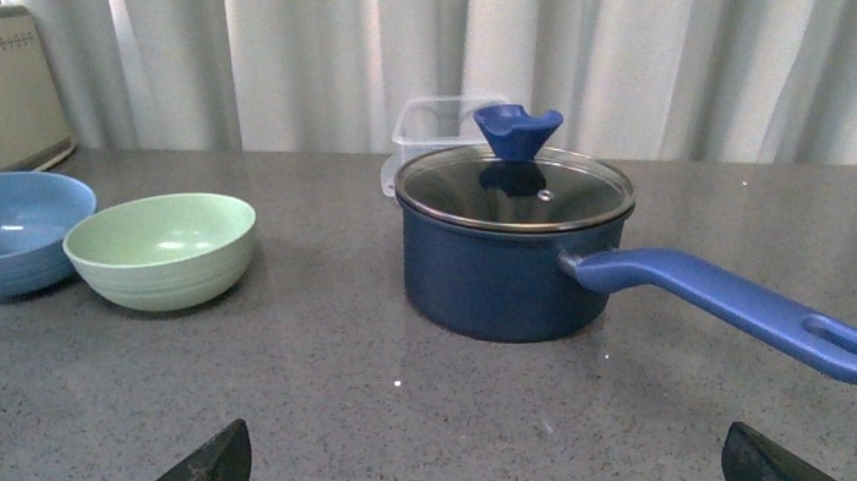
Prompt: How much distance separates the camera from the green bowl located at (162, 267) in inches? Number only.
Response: 14.7

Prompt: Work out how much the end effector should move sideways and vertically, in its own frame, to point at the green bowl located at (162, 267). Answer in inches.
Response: left by 7.1, down by 3.7

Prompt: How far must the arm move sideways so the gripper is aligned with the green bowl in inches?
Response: left by 7.1

